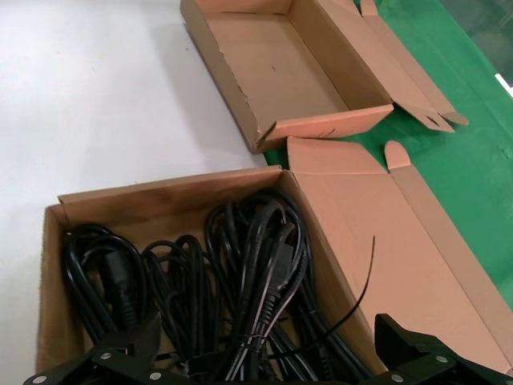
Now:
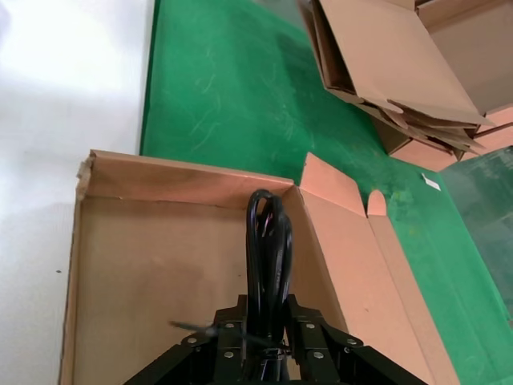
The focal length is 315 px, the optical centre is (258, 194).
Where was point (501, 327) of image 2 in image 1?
[487, 77]
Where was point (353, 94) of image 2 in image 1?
out of view
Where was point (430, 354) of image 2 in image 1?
[423, 85]
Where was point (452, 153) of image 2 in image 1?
out of view
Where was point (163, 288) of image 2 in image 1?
[241, 49]
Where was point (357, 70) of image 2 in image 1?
out of view
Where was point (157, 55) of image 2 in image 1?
out of view
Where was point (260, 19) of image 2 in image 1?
out of view
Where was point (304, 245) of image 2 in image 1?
[315, 16]
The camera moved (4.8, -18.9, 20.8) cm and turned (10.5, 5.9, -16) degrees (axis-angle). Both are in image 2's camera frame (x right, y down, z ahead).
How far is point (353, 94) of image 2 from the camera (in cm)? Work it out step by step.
Match in image 1: out of view, so can't triangulate
Depth by eye ≈ 37.7 cm
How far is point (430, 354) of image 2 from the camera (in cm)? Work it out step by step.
Match in image 1: (423, 85)
Lens distortion: small
Corrected for the turn = (423, 85) rotated by (-10.5, -5.9, 16) degrees = (393, 190)
Shift in y = 190 − 354 = -164 px
Pixels from centre = 190 − 194 = -4 px
Depth = (focal length × move down − pixels from centre × move ahead) / shift = (315 × (-18.9) − (-4) × 20.8) / (-164) = (-5953.5 − (-83.2)) / (-164) = -5870.3 / (-164) = 35.8 cm
